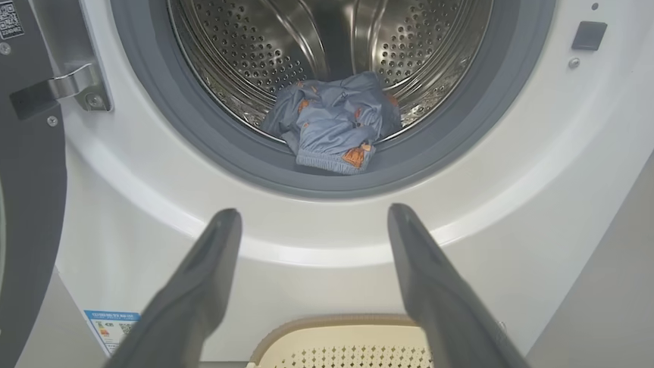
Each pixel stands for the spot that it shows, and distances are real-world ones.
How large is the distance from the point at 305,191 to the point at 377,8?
386 millimetres

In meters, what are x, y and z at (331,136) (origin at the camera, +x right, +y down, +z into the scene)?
(0.005, -0.047, 0.366)

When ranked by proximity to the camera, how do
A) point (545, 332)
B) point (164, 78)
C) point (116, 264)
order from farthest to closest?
point (545, 332), point (116, 264), point (164, 78)

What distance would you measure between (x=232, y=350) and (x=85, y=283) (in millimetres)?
203

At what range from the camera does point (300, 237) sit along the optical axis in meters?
0.403

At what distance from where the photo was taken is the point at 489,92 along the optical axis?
0.315m

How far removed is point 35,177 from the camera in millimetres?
255

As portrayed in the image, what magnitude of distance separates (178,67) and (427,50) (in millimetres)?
444

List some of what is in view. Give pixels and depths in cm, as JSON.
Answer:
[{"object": "grey seal", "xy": [332, 123], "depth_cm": 37.6}]

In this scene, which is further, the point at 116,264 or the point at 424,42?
the point at 424,42

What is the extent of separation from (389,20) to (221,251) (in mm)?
607

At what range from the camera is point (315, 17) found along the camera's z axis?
1.978ft

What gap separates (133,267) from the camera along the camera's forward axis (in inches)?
15.86

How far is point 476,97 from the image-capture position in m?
0.324

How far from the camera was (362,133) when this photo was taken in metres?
0.378

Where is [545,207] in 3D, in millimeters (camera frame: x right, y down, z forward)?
(217, 24, 364)

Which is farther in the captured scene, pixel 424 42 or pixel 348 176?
pixel 424 42

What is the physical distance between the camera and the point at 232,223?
0.097 metres
